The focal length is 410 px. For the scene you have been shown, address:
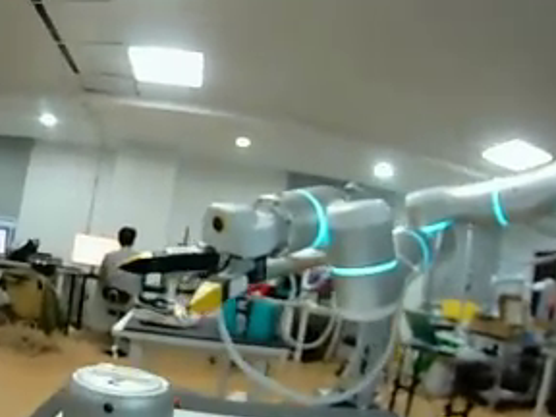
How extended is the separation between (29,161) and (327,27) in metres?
4.07

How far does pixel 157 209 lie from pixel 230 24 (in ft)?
9.29

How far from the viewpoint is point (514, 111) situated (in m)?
3.11

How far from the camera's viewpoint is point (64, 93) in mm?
3689

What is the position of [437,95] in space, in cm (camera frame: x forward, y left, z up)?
(320.4, -137.2, 96.3)

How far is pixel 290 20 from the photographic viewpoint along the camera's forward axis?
2513 mm

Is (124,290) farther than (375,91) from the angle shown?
Yes

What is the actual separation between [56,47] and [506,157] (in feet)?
15.11

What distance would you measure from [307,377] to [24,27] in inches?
162.00

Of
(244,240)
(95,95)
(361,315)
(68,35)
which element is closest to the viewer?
(244,240)

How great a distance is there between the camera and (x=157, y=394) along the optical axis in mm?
147

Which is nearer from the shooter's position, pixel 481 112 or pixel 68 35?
pixel 68 35

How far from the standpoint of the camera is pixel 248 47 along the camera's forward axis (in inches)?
114.27

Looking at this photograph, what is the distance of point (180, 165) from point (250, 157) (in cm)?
88.2

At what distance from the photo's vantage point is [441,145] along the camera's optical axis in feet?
13.88

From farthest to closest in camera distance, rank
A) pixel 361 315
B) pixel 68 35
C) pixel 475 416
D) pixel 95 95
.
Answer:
pixel 95 95, pixel 475 416, pixel 68 35, pixel 361 315

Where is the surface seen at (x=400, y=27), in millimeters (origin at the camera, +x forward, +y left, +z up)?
(2415, -838, 1176)

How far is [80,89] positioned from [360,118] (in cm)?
279.4

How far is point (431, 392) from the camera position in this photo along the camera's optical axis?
3716 mm

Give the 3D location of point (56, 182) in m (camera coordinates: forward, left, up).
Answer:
(4.596, 2.742, 0.380)

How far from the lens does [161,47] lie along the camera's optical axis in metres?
2.92

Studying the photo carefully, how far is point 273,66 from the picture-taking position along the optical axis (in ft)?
10.35

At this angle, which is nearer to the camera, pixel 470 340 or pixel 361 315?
pixel 361 315
